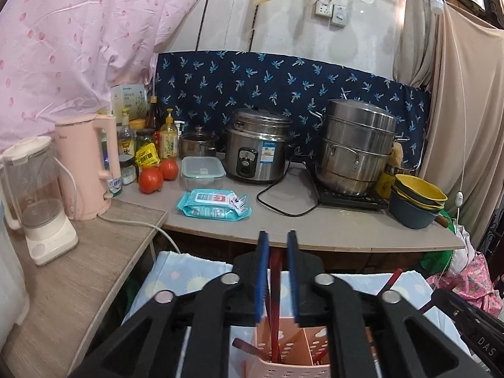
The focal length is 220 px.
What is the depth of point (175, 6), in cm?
69.5
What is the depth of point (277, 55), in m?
0.867
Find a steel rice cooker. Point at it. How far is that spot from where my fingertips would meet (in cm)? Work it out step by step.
Where the fingertips would meet: pixel (277, 236), depth ≈ 13.1 cm
Steel rice cooker: pixel (258, 134), depth ≈ 73.2 cm
Ahead = object depth − fingertip depth = 73.2 − 13.1 = 60.1 cm
Right of the fingertips ≈ -6.5 cm
Down from the fingertips ≈ -18.9 cm
Total distance = √(ahead² + right² + down²) = √(60.1² + (-6.5)² + (-18.9)²) = 63.3 cm
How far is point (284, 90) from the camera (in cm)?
93.2
